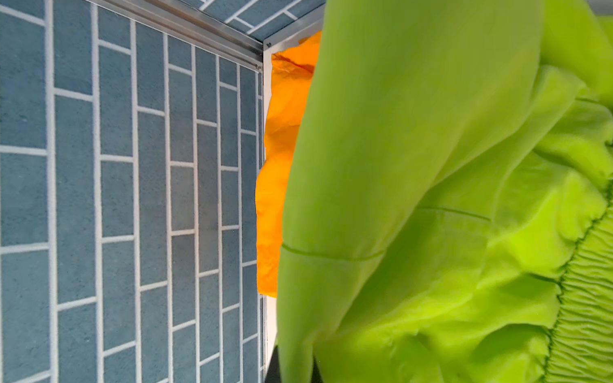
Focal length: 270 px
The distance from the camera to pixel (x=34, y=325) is 27.6 centimeters.
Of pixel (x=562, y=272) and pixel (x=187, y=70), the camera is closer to pixel (x=562, y=272).
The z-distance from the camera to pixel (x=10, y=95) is 26.9 centimeters.
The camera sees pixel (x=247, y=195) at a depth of 49.8 centimeters.
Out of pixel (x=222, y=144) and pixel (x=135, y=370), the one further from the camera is pixel (x=222, y=144).
